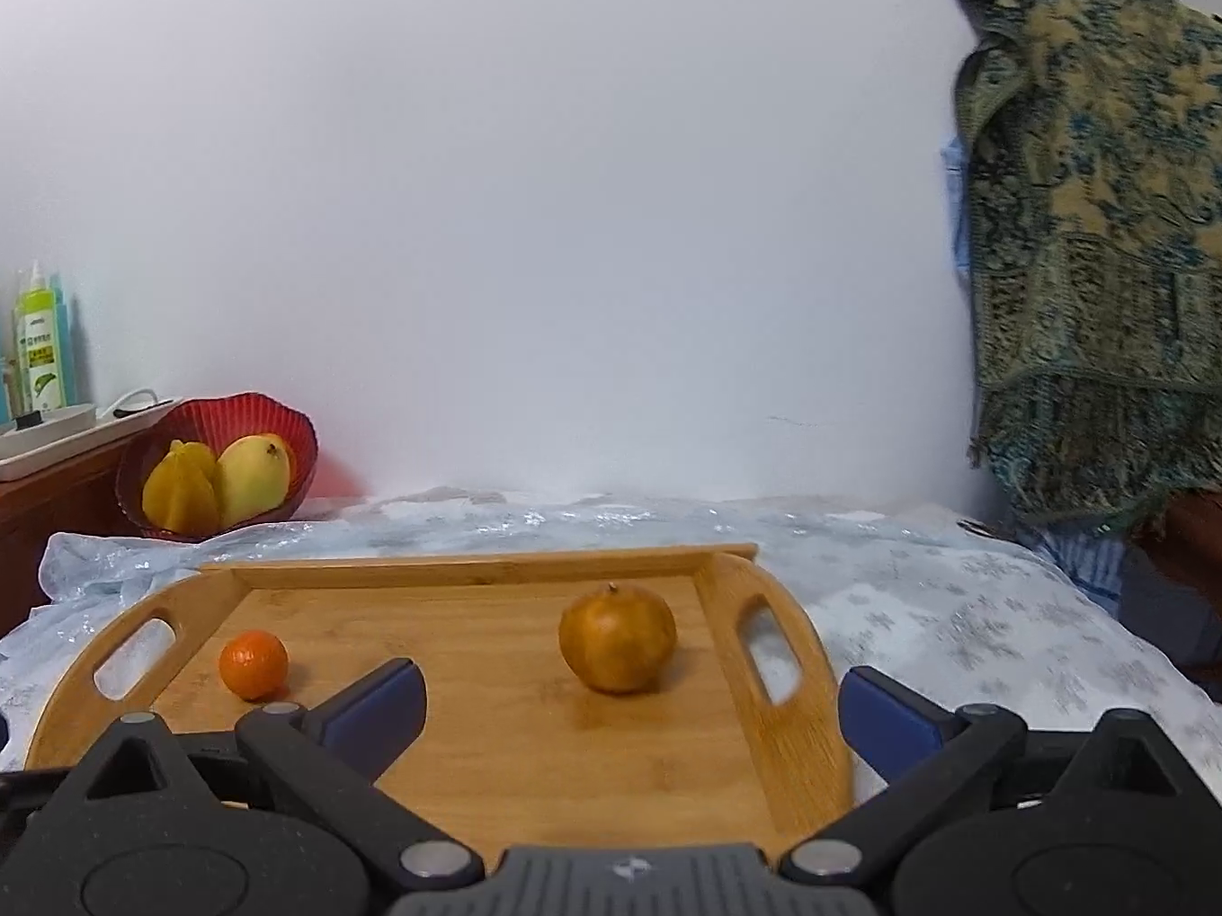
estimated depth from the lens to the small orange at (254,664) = 28 centimeters.
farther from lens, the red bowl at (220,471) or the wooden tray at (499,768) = The red bowl.
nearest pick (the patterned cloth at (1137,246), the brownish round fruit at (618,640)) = The brownish round fruit.
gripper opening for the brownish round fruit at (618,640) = 5 centimeters.
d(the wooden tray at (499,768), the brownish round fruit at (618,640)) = 7 centimeters.
